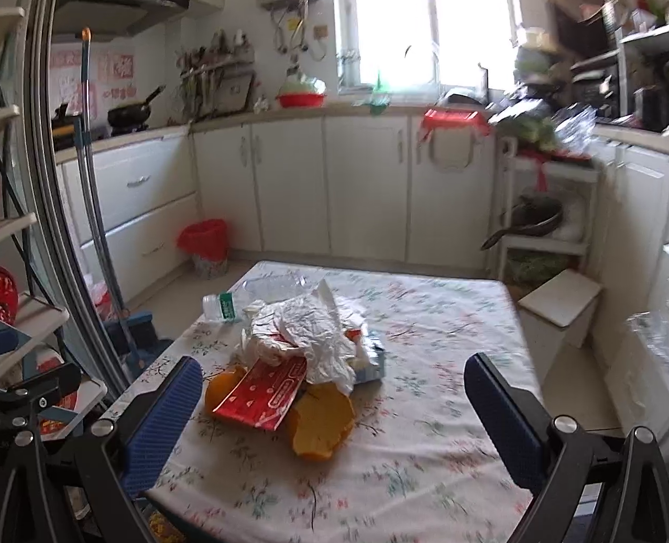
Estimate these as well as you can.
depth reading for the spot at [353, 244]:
1.520 metres
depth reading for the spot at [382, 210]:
1.402 metres
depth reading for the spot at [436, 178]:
1.260 metres
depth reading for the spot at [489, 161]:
1.152 metres
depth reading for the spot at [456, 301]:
0.515 metres
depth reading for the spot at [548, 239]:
0.981 metres
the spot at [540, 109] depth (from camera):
0.844 metres
